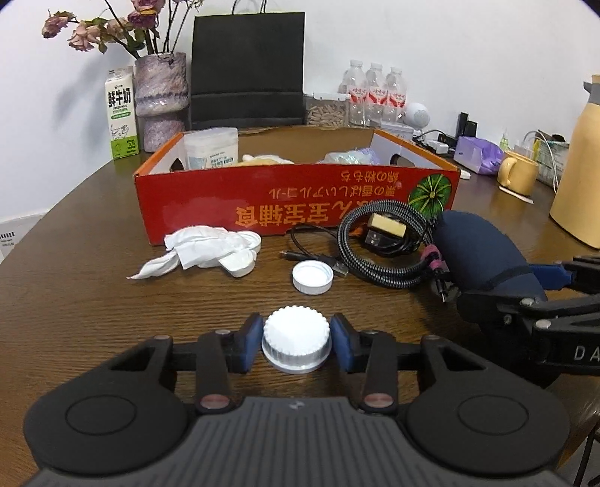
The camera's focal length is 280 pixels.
distant one of the white tub at pixel 212,148, the crumpled tissue at pixel 195,249 - The white tub.
depth reading for the smaller open cap at pixel 312,276 - 20.4 centimetres.
farther target (the ribbed white cap at pixel 296,343, the table at pixel 75,300) - The table.
which farther point 244,90 or the red box at pixel 296,204 - Point 244,90.
point 383,88 z-depth - 65.0 centimetres.
larger camera distance point 416,310 or point 96,135 - Point 96,135.
point 403,27 depth estimate - 57.2 centimetres.
